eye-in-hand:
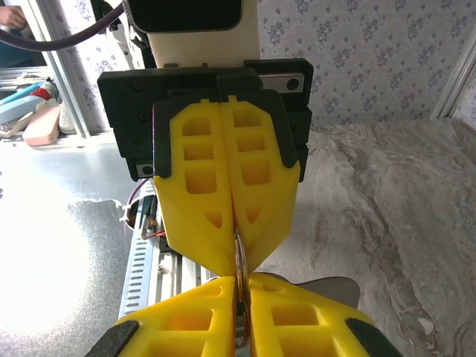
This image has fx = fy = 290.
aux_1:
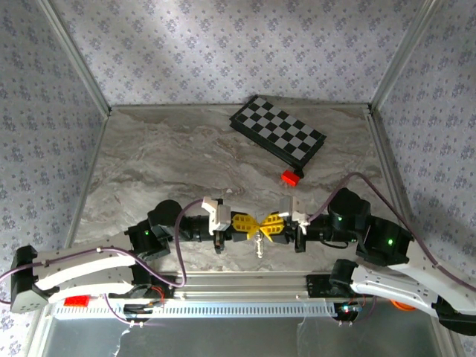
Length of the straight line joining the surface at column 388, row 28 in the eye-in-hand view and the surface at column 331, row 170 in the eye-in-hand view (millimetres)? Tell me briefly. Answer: Just about 380 mm.
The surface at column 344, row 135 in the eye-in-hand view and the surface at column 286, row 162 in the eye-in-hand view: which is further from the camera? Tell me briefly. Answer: The surface at column 344, row 135 in the eye-in-hand view, by depth.
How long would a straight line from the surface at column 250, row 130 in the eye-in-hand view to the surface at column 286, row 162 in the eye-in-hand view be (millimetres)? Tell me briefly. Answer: 19 mm or so.
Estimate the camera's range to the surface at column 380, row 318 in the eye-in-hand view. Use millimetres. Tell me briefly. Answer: 401 mm from the camera.
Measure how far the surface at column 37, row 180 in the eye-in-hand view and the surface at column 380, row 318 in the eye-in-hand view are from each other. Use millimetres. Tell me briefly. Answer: Around 702 mm, point to point.
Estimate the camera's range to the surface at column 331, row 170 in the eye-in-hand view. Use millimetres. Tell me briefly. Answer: The surface at column 331, row 170 in the eye-in-hand view sits about 646 mm away.
